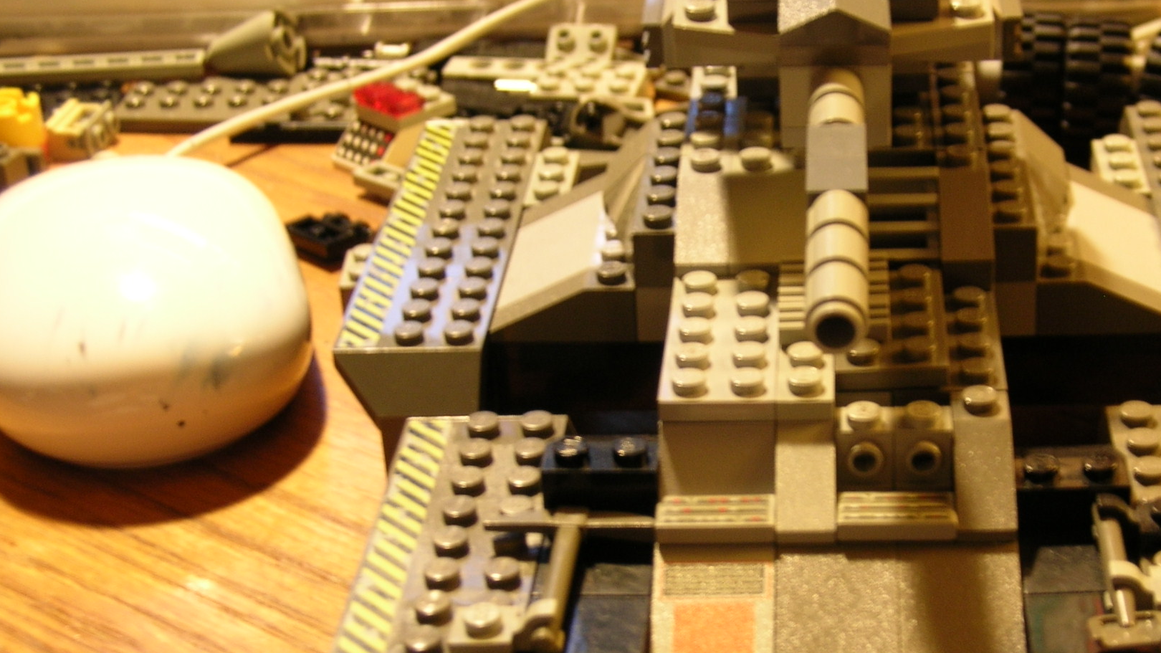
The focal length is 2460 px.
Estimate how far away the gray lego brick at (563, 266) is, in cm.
40.7
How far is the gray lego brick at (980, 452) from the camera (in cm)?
33.5
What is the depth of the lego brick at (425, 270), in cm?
43.6
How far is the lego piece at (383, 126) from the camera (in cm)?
55.7
